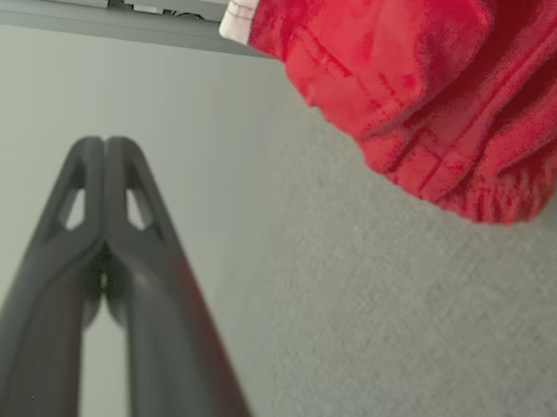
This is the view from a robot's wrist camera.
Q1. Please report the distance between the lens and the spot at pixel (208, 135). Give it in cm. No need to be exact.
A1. 83 cm

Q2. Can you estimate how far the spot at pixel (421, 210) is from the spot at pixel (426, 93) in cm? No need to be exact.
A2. 12 cm

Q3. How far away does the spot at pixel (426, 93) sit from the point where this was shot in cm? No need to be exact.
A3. 15 cm

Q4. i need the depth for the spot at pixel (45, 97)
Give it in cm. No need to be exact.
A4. 72 cm

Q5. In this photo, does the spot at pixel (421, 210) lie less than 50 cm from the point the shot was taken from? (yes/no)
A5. Yes

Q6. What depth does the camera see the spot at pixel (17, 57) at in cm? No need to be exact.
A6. 67 cm

